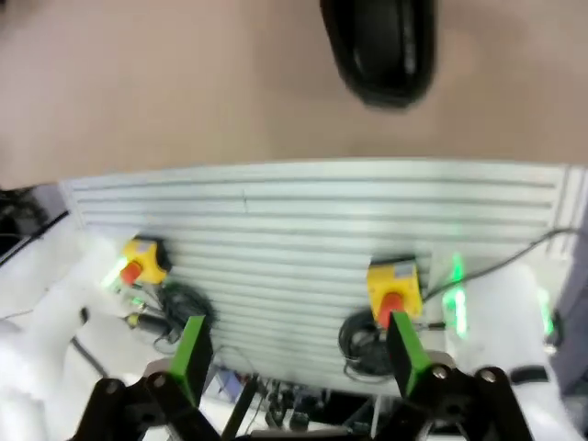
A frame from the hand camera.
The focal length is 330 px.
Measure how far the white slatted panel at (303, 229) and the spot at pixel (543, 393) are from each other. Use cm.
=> About 41.3 cm apart.
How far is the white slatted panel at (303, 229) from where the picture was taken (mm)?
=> Approximately 527 mm.
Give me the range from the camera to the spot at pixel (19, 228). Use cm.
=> Roughly 235.8 cm from the viewpoint.
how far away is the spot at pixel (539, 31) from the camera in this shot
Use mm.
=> Maybe 182 mm.
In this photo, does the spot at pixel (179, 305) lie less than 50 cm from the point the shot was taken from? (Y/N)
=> N
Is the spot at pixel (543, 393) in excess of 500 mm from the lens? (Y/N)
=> N
